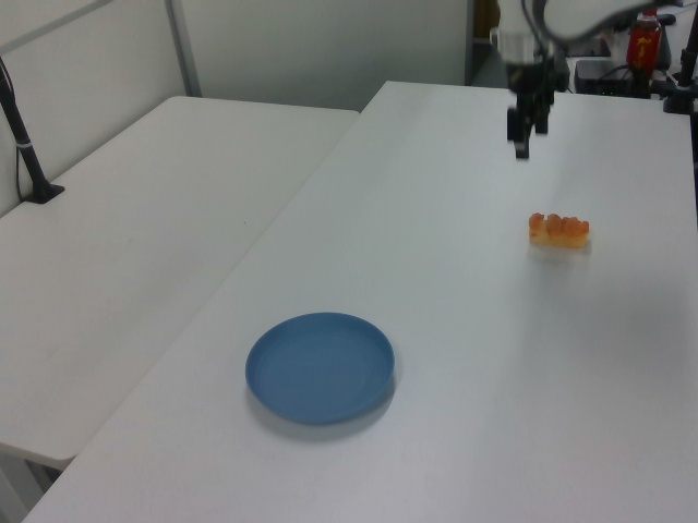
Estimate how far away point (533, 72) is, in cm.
104.2
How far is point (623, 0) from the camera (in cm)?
84.8
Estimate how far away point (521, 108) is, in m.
1.050
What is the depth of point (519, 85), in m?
1.062
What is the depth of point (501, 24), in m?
1.032
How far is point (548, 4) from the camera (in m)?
0.879
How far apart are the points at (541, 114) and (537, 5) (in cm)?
29.2
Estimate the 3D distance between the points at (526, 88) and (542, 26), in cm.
15.4
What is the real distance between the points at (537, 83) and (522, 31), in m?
0.090
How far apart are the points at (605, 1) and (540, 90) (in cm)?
25.6
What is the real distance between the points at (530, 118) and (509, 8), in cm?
18.0
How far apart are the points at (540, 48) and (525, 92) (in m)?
0.077
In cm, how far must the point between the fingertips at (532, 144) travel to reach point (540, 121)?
4.9
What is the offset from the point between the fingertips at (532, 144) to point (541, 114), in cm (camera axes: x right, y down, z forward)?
1.7, -5.3, 0.7
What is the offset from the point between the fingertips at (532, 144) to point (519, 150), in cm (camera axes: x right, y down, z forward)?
-3.4, 1.9, -4.4
